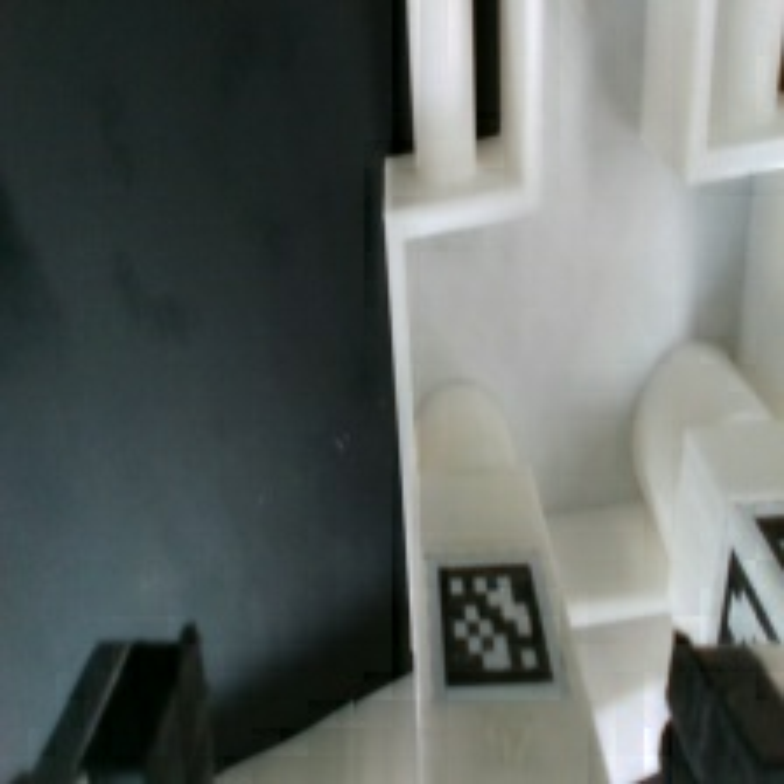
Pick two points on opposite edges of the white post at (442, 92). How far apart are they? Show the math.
Real span ≈ 1.4 cm
Opposite edges: (414, 92), (474, 92)
Span in the image = 474 - 414 = 60 px
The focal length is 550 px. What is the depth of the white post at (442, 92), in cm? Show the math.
Distance from the camera = focal length * real span / span in the image = 550 * 1.4 / 60 = 12.8 cm
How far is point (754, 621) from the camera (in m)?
0.114
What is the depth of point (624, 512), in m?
0.172
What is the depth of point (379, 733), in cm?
18.4
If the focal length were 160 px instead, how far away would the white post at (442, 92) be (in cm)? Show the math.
Distance from the camera = focal length * real span / span in the image = 160 * 1.4 / 60 = 3.7 cm
